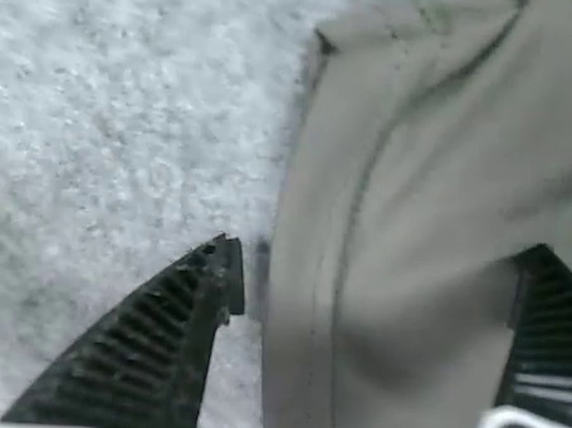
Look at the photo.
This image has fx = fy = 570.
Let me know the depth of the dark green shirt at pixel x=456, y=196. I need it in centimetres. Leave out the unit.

11.3

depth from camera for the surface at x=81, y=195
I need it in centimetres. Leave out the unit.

12.5

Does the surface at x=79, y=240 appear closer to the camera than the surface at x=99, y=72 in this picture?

no

